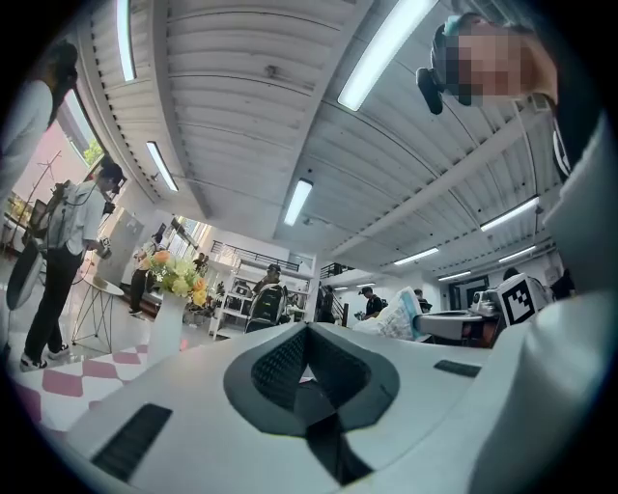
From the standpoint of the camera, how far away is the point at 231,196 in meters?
2.842

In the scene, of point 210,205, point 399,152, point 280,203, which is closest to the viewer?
point 399,152

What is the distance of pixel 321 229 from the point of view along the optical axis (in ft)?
11.583

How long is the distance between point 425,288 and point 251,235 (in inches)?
243.42

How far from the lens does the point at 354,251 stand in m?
4.255

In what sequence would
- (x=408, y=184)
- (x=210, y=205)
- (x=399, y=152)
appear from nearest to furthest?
(x=399, y=152), (x=408, y=184), (x=210, y=205)

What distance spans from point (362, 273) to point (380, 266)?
0.700 metres

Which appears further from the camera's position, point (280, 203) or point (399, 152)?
point (280, 203)

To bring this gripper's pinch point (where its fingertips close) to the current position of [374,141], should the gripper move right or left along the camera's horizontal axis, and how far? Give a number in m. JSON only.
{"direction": "right", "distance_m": 0.767}

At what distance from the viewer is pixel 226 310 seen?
2720 millimetres

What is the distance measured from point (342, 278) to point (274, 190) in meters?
3.873

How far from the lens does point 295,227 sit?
3599 mm

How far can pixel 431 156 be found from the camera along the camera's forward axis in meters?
1.395

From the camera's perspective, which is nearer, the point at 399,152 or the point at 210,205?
the point at 399,152

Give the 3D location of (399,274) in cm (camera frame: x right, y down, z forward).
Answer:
(333.9, 106.3, 492.2)

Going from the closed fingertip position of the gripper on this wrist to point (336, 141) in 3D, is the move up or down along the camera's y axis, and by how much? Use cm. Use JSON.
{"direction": "up", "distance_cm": 136.0}

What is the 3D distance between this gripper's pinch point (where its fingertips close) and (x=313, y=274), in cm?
402.4

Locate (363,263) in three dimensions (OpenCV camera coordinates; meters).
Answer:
(1.800, 0.597, 4.729)

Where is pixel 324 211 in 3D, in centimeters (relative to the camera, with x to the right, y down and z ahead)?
(30.0, -70.2, 290.1)

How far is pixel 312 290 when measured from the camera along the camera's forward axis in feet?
12.669

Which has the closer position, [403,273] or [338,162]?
[338,162]

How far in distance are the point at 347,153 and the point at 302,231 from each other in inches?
90.84

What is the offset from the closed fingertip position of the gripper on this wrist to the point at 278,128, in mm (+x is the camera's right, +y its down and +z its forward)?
(-400, -1517, 1392)

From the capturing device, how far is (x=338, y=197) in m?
2.465

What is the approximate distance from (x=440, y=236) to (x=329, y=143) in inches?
130.67

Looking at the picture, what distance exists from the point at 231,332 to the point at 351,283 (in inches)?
160.53

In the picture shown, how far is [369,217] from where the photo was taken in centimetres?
281.3
